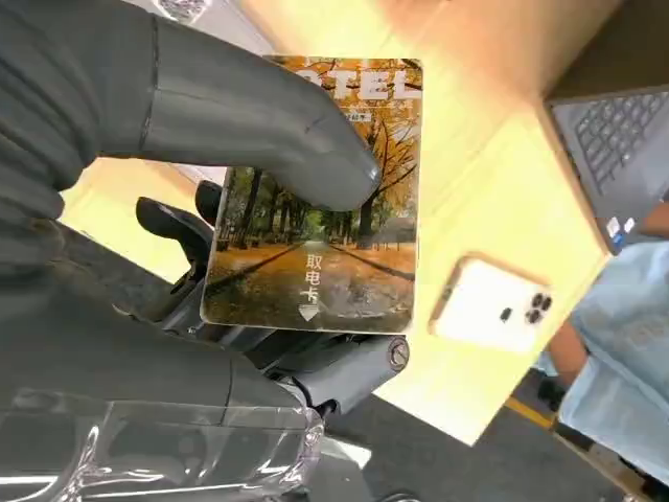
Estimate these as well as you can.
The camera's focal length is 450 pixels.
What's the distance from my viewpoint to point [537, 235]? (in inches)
That's 17.3 in.
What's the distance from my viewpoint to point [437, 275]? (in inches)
That's 15.4 in.
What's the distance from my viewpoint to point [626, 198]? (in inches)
That's 18.3 in.
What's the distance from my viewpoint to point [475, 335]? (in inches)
That's 16.7 in.
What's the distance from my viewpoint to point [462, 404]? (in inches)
That's 18.5 in.
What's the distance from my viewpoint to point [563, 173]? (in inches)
That's 16.7 in.
